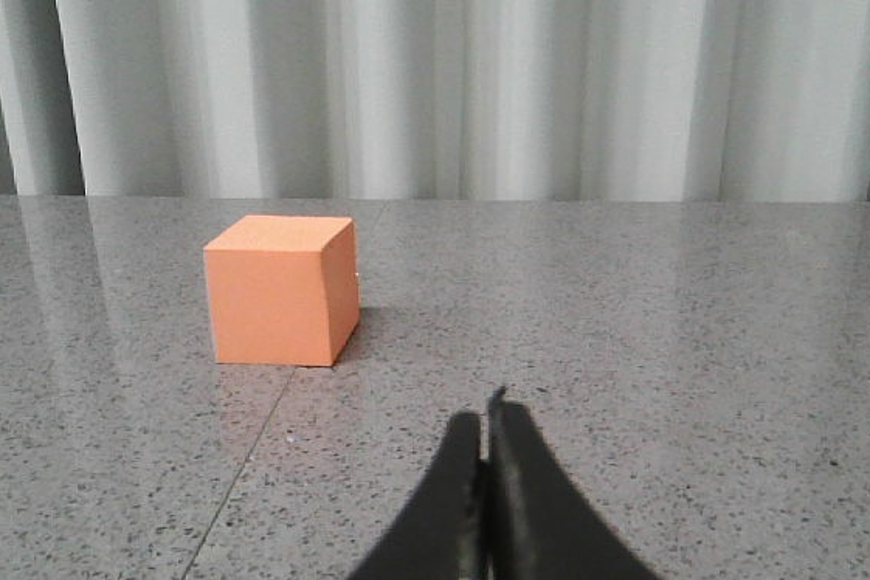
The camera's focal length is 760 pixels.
### Determine the axial distance between the fingertips and the orange cube seen at [281, 290]. Tell me briefly.
Around 0.250 m to go.

### The orange cube seen at [281, 290], left or right of the fingertips, and how much? Tell me briefly.
0.101 m left to line up with the orange cube seen at [281, 290].

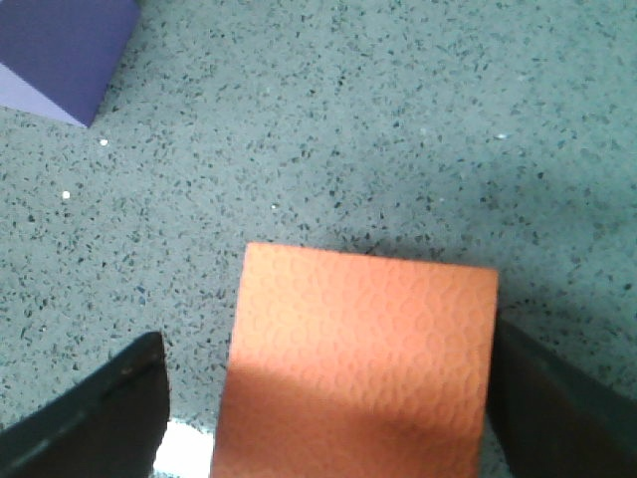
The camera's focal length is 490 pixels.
### Determine the axial distance between the fingertips and the purple cube seen at [60, 50]. Tell me briefly.
Around 0.092 m to go.

### The orange cube seen at [357, 358], left or right of the fingertips, and how much? Tell me briefly.
0.007 m right to line up with the orange cube seen at [357, 358].

